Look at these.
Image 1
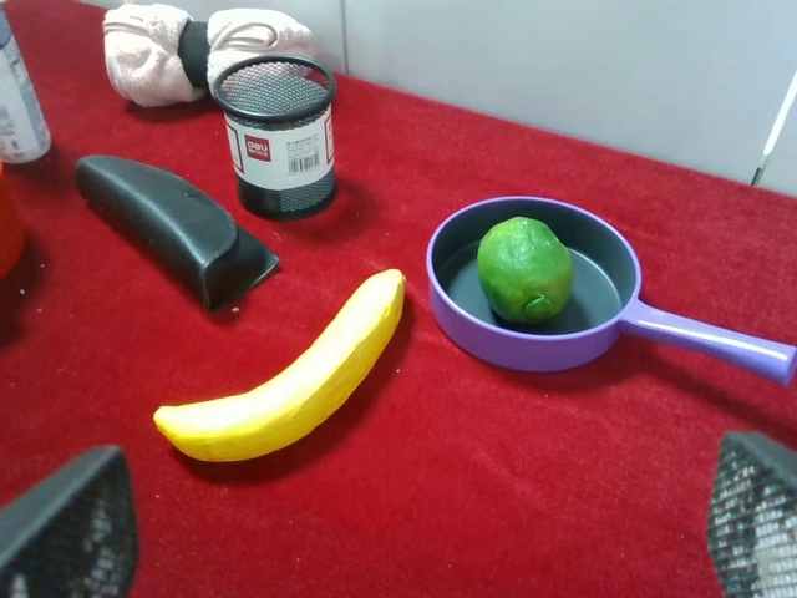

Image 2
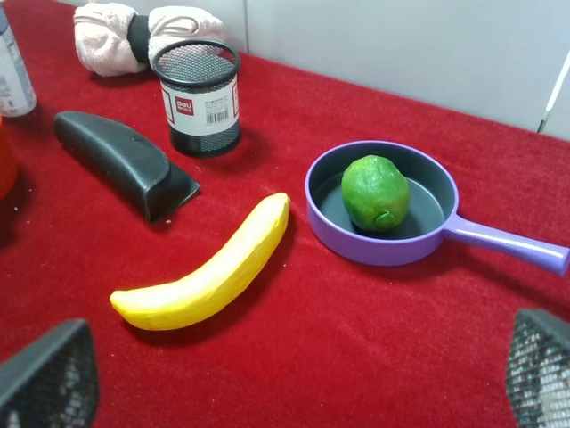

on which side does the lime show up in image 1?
Right.

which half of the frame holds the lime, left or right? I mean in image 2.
Right.

